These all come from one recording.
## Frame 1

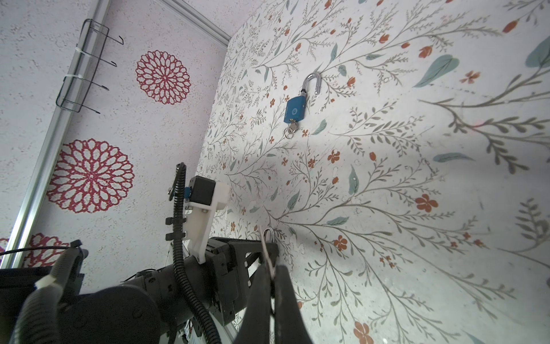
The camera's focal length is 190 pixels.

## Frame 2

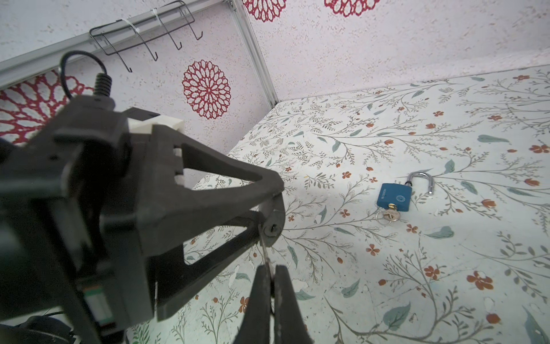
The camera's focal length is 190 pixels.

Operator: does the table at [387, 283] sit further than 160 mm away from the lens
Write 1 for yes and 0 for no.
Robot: 1
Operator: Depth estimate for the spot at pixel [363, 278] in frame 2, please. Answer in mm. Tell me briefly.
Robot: It's about 223 mm away.
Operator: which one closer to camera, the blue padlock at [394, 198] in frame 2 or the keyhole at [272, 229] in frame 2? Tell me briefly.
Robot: Going with the keyhole.
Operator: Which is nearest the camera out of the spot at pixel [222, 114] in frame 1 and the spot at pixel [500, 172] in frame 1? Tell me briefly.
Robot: The nearer one is the spot at pixel [500, 172] in frame 1.
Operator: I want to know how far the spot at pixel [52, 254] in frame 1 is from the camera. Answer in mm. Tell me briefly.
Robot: About 536 mm.
